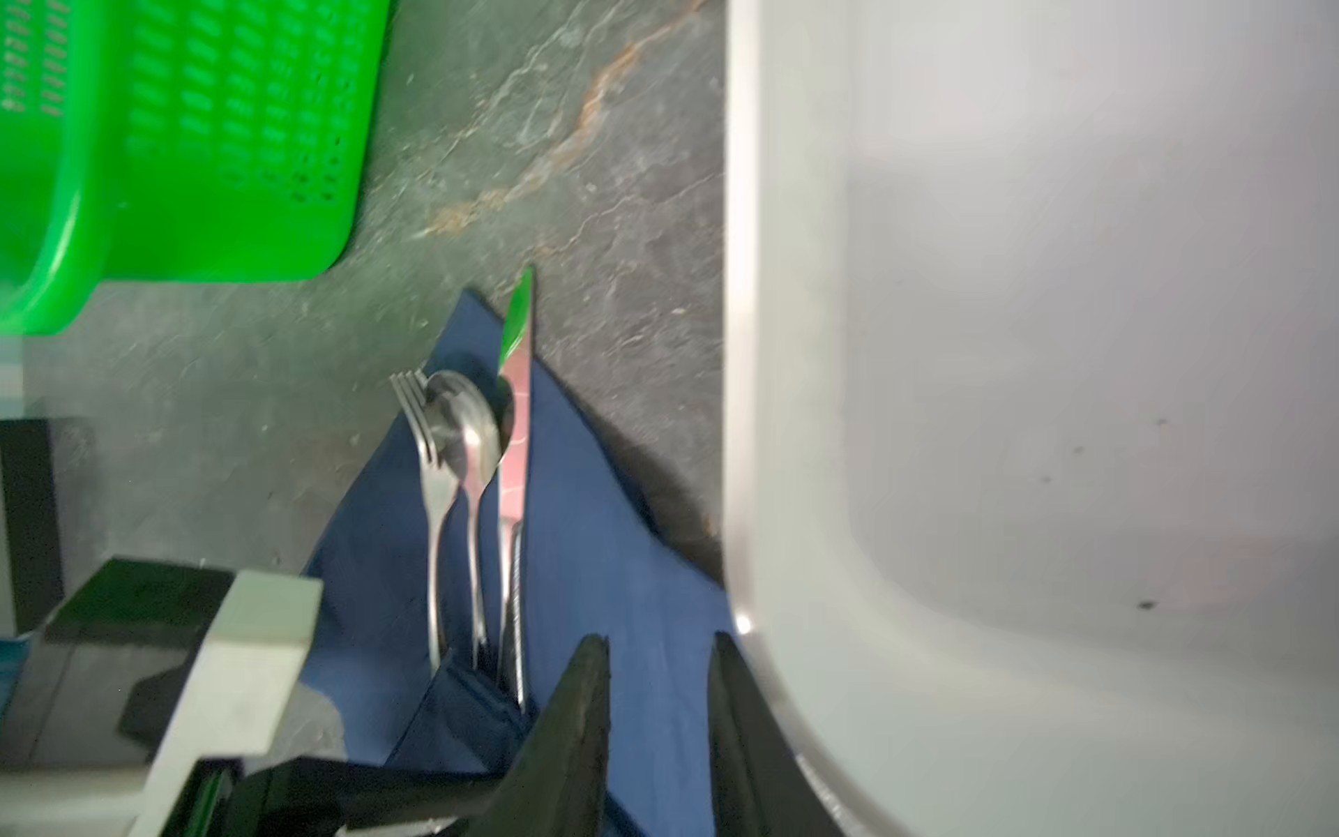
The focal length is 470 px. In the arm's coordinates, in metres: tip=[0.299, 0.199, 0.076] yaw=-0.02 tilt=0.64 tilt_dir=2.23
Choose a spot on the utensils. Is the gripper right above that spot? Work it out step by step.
Utensils: pixel (468, 434)
Spot straight below the gripper: (736, 569)
Gap right in the picture ≈ -0.107 m
Gap up in the picture ≈ 0.039 m
Picture right, in the arm's axes = (cos(yaw), sin(yaw)) = (cos(-0.02), sin(-0.02)) = (1.000, -0.020)
Picture up, in the arm's axes = (-sin(yaw), cos(yaw)) = (0.020, 1.000)
Move = gap right · picture right + gap up · picture up = -0.107 · (1.000, -0.020) + 0.039 · (0.020, 1.000) = (-0.106, 0.041) m
New position = tip + move = (0.299, 0.199) + (-0.106, 0.041) = (0.193, 0.240) m
Distance to move = √((-0.106)² + 0.041²) = 0.114 m
Lined up (within 0.02 m)? 0.114 ≥ 0.02, so no
